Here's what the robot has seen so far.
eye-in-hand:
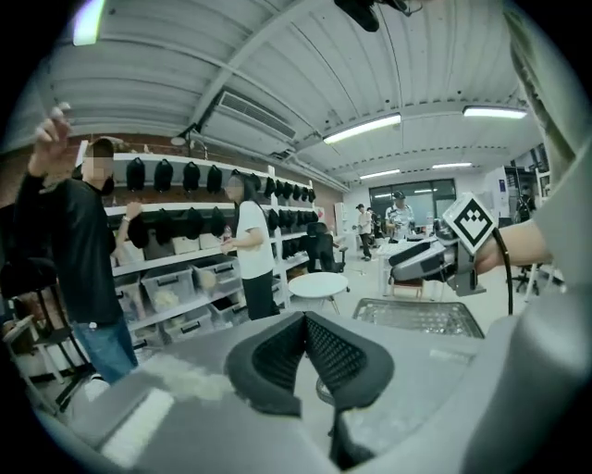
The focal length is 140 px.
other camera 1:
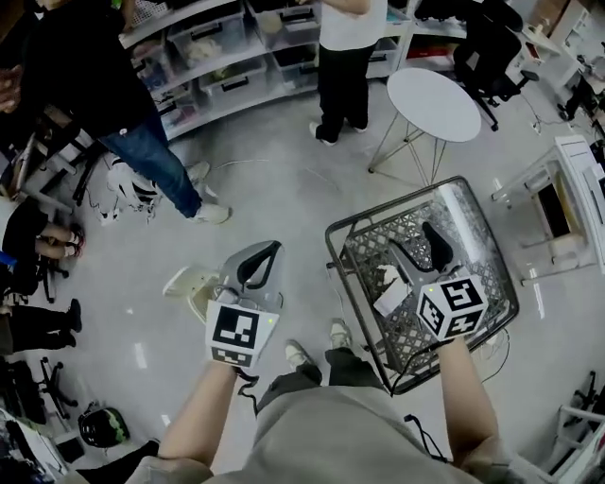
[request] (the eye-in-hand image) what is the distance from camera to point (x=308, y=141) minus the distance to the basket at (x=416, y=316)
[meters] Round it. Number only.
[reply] 1.8
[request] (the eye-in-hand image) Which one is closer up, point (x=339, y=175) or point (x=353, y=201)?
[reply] point (x=339, y=175)
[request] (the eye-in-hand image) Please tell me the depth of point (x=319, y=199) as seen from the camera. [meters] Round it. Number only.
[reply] 4.1
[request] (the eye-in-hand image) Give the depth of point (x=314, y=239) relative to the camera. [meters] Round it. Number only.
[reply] 2.0
